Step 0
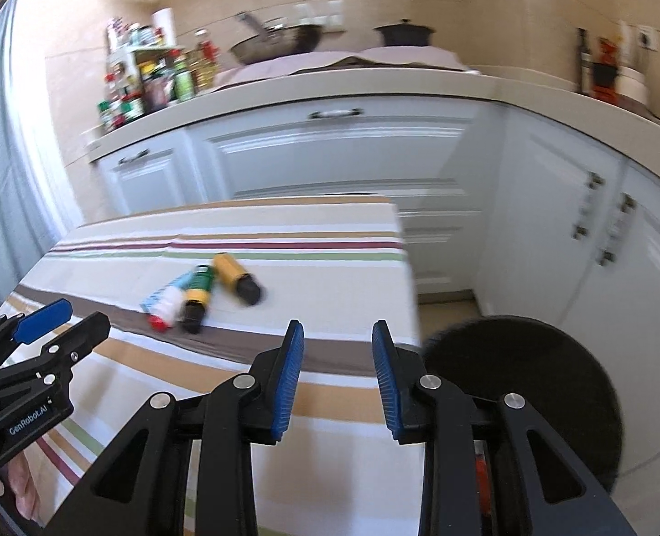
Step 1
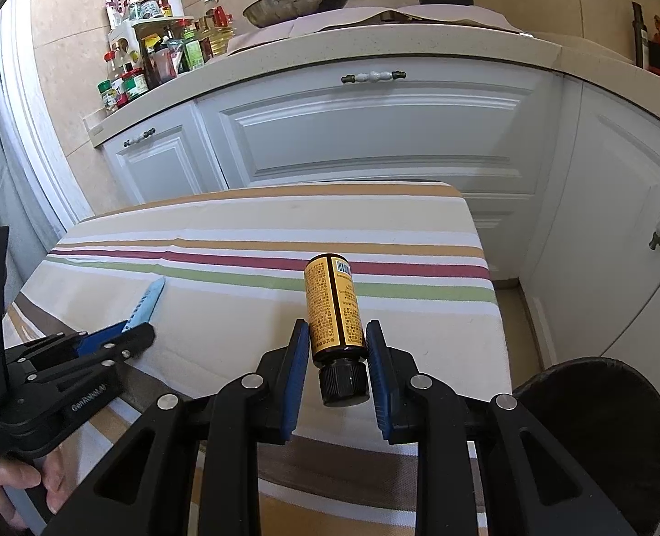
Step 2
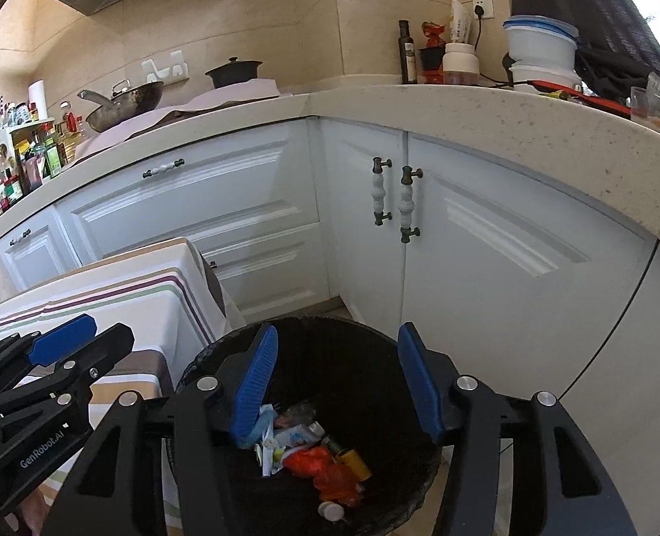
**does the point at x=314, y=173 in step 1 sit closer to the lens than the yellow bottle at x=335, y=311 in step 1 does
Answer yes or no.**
no

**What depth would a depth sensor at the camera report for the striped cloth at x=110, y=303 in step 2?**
Roughly 285 millimetres.

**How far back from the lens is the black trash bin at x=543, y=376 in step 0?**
It's roughly 249 millimetres from the lens.

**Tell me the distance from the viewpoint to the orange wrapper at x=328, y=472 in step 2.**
Roughly 290 millimetres.

